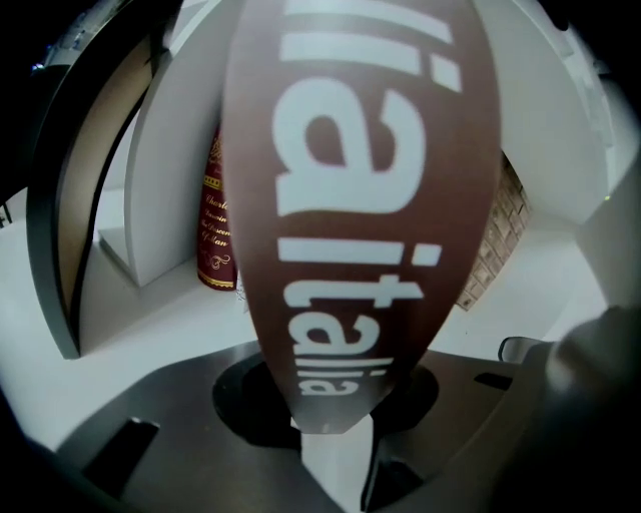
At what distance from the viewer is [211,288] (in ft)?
0.471

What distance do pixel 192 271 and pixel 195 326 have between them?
0.073 metres

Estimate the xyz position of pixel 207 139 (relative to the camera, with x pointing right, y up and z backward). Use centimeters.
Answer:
(-10.1, 10.5, -9.4)

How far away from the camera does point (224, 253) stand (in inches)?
5.08

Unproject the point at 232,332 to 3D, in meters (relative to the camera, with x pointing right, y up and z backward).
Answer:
(-0.083, -0.069, -0.121)

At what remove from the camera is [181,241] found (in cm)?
13.0

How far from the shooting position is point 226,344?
0.109 m

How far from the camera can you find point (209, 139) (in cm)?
9.6

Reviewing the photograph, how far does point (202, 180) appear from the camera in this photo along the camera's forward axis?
0.391 ft

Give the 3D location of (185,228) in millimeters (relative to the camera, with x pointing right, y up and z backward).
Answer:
(-145, 31, -128)

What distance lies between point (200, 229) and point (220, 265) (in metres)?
0.039

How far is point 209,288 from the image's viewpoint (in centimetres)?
14.4

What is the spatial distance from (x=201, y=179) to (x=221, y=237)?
2.62 inches

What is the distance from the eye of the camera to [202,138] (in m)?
0.089

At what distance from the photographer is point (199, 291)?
133 mm

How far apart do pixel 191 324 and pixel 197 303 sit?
0.082 ft
